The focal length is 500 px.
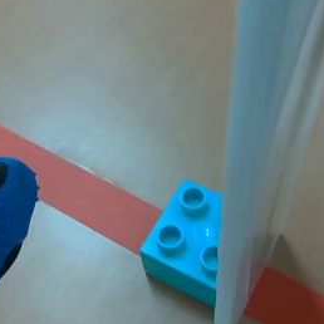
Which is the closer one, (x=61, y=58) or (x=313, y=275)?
(x=313, y=275)

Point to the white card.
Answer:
(299, 34)

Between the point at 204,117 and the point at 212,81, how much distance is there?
19 mm

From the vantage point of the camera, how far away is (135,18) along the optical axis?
0.746 feet

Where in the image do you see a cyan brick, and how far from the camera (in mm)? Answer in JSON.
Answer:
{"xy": [183, 245], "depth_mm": 159}

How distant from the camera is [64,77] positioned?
0.698 feet

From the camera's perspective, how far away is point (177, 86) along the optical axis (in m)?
0.207

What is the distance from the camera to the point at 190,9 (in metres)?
0.229

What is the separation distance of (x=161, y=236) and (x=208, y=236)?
16 mm

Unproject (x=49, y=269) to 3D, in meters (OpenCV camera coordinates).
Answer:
(-0.038, 0.037, 0.172)

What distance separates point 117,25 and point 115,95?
4.0 centimetres

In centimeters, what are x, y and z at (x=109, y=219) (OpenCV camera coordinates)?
(-1.9, 2.1, 18.0)

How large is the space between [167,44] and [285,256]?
106mm

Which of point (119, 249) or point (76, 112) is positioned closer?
point (119, 249)

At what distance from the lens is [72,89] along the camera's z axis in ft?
0.686

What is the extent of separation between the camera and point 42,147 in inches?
7.72

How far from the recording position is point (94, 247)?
0.175m

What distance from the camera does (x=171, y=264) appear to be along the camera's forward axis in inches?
6.18

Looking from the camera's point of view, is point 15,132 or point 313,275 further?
point 15,132
